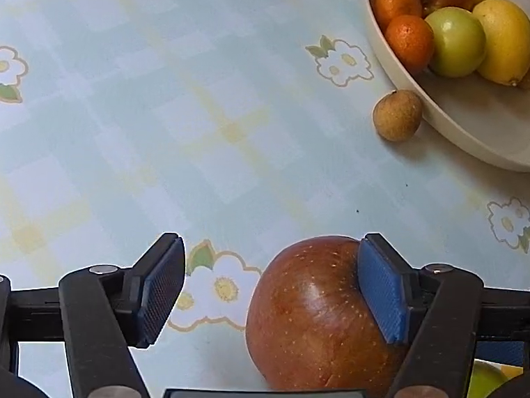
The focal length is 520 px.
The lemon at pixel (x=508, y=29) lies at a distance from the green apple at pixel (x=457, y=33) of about 2 in.
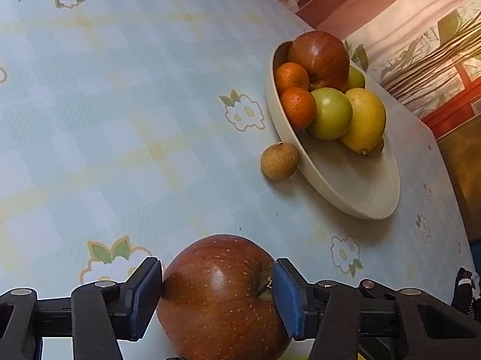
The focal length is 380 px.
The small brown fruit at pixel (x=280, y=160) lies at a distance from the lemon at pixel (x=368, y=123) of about 5 in.
